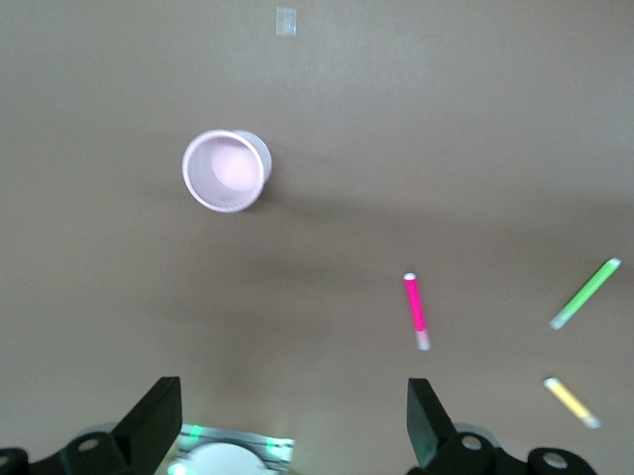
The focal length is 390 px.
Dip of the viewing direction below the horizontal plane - 72°
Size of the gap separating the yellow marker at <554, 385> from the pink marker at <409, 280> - 204 millimeters
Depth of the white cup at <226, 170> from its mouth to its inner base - 92 millimeters
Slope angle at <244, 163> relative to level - 4°
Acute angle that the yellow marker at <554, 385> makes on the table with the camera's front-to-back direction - 48°
